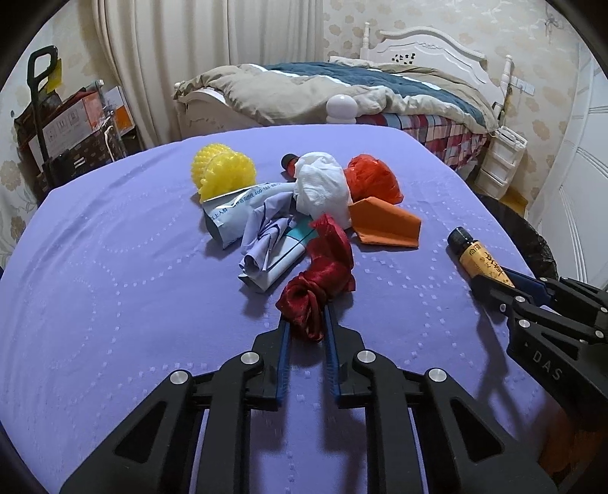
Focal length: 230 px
The camera is separated from the purple table at (114,266) by 0.150 m.
Comparing pixel (383,132) and the dark red ribbon at (319,281), the smaller distance from the camera belongs to the dark red ribbon at (319,281).
Checking pixel (220,338) against pixel (415,285), the farther from the camera turns out to be pixel (415,285).
